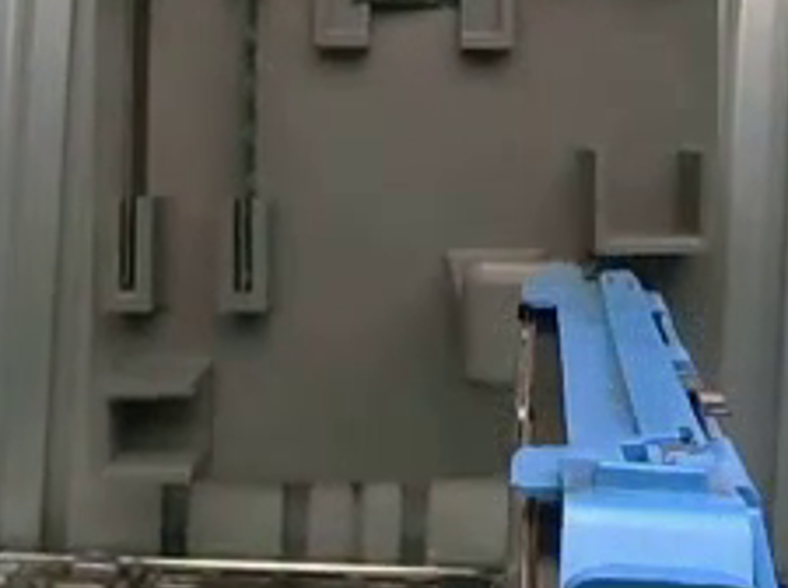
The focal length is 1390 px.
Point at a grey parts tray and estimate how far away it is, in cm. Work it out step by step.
Location: (415, 61)
Edge pixels: (96, 153), (716, 153)
Apparent size = 716 - 96 = 620 px
Physical size: about 20.1 cm
Distance from the camera = focal length * physical size / apparent size = 1390 * 20.1 / 620 = 45.1 cm
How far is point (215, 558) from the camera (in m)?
0.459
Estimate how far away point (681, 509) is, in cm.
11.7
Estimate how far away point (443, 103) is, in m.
0.462
